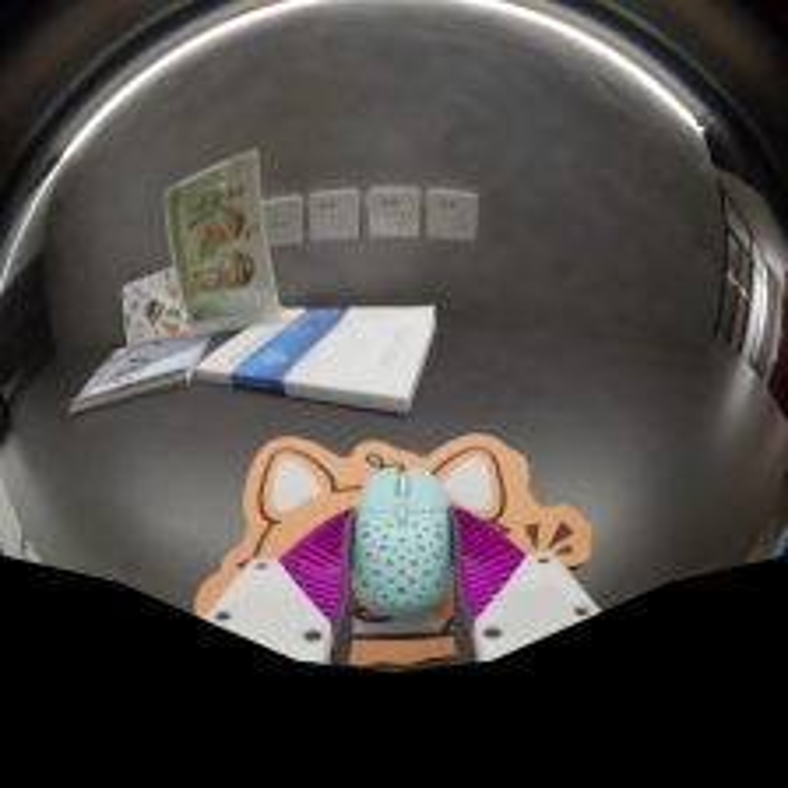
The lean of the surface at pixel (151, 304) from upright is 17°.
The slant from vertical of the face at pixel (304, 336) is 89°.
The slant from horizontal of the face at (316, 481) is 1°.
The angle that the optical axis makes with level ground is 34°.
